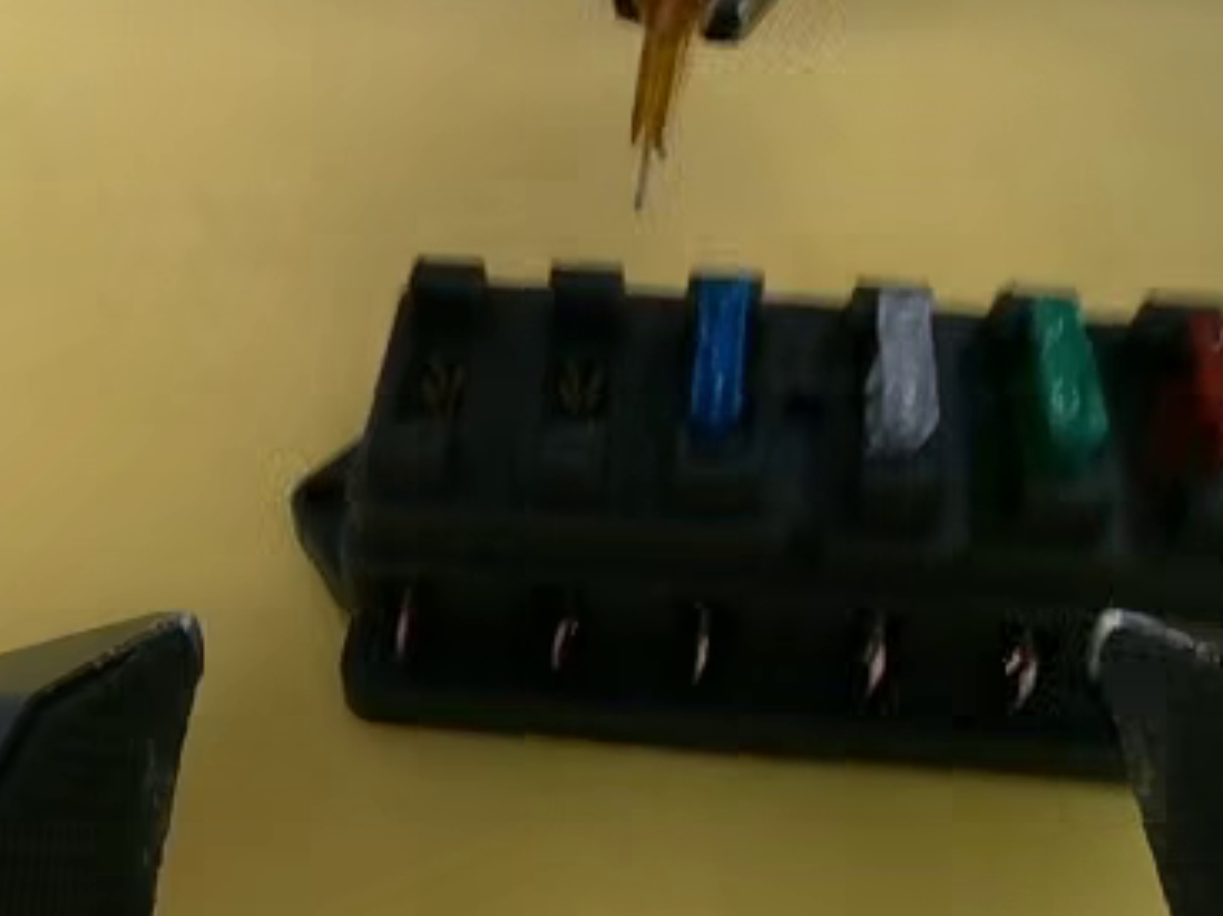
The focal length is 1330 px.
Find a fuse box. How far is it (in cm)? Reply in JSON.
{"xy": [713, 519], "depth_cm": 12.9}
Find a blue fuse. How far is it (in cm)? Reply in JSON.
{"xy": [720, 302], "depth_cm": 13.7}
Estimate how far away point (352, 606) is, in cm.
13.8
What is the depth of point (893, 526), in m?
0.128
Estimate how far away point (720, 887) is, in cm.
13.6
